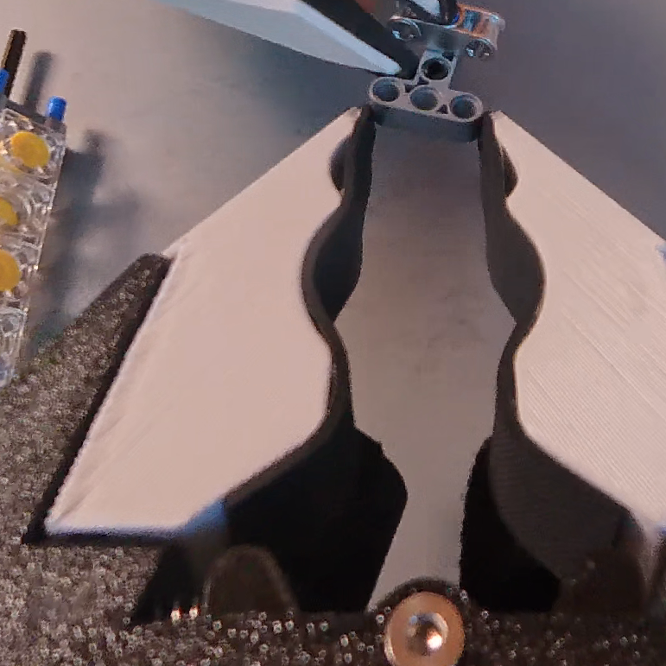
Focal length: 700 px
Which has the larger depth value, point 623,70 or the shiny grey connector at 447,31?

Point 623,70.

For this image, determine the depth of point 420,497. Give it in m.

0.167 metres.

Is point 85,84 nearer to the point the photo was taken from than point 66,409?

Nope.

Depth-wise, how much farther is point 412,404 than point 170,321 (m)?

0.083 metres.

